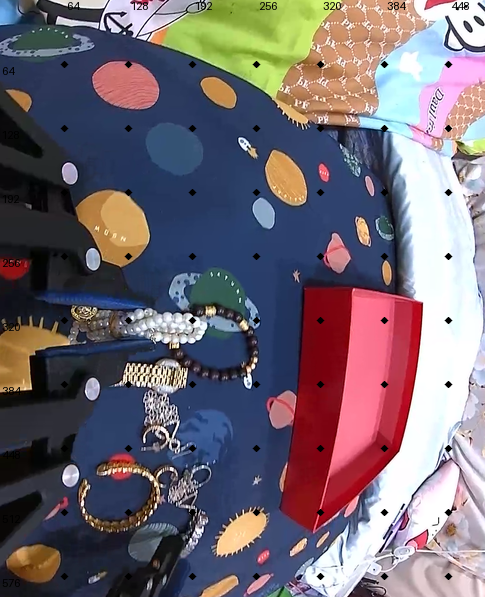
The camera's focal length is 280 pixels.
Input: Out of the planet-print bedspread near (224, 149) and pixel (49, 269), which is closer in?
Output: Pixel (49, 269)
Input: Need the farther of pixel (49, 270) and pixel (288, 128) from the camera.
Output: Pixel (288, 128)
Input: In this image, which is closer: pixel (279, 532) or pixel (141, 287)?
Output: Pixel (141, 287)
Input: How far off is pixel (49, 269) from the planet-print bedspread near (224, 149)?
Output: 17.1 centimeters
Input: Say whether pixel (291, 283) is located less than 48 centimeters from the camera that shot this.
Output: Yes
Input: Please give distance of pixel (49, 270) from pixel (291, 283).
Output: 19.8 centimeters
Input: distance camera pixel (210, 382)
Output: 18.7 centimeters
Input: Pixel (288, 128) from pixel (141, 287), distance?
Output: 20.8 centimeters
